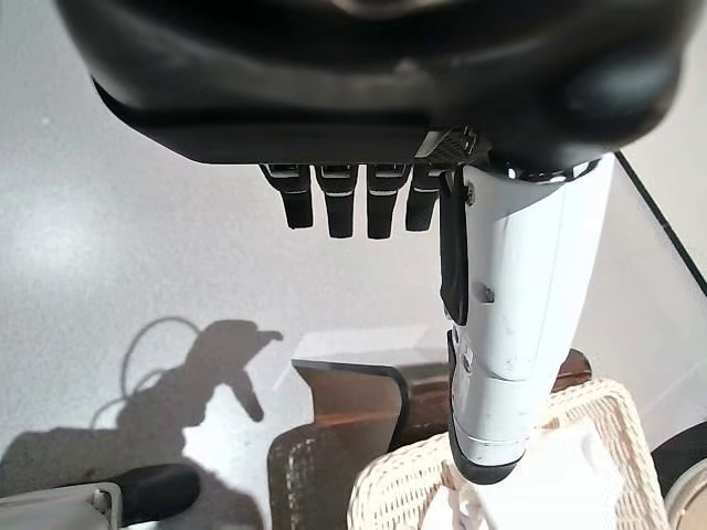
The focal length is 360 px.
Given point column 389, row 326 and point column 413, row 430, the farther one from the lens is point column 389, row 326.
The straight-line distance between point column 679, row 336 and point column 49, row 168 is 194.8 cm.
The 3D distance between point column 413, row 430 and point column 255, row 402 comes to 36.6 cm.
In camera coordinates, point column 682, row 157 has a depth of 163.0 cm.
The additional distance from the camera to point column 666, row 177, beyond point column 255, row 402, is 108.7 cm.
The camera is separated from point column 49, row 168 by 58.2 cm.
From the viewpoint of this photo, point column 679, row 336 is 137.5 cm away.
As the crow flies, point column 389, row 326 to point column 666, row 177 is 172.7 cm.
